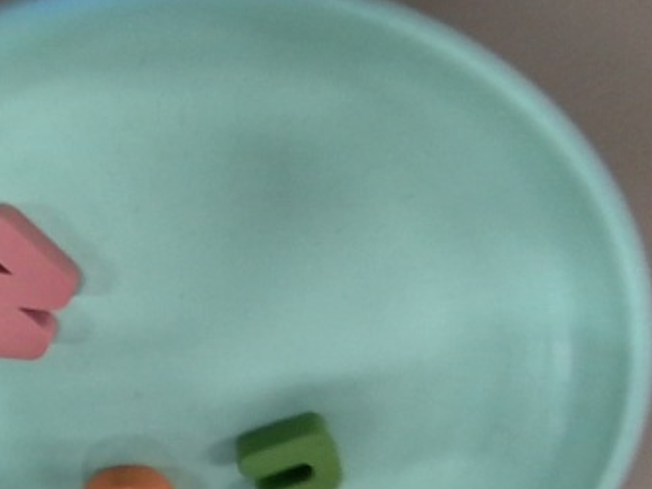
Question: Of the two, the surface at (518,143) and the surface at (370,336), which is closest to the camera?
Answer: the surface at (518,143)

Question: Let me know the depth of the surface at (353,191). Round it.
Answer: 6 in

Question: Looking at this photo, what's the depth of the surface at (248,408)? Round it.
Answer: 7 in

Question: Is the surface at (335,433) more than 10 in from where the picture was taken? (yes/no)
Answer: no

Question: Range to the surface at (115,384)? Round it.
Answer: 7 in

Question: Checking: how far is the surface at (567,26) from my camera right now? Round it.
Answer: 6 in

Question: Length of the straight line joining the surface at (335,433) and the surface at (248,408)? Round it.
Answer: 1 in

